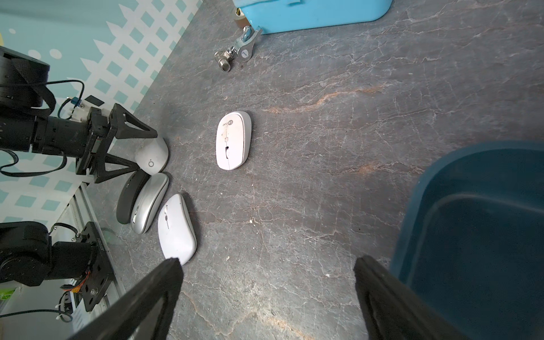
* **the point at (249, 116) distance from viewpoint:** 31.7 cm
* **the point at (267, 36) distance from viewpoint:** 39.2 cm
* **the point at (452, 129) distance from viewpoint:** 18.6 cm
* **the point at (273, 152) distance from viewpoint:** 28.1 cm
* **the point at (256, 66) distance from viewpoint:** 37.5 cm
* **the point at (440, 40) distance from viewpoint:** 22.1 cm
